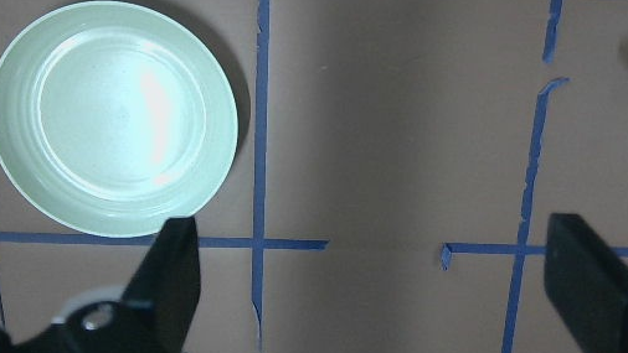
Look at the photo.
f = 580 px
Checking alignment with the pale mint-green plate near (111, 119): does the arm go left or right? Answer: left
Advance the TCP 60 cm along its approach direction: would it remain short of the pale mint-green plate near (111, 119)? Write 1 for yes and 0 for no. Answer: 0
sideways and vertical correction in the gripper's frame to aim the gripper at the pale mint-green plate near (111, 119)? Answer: 19.9 cm left, then 5.1 cm down
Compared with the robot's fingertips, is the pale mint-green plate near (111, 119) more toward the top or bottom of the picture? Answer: top
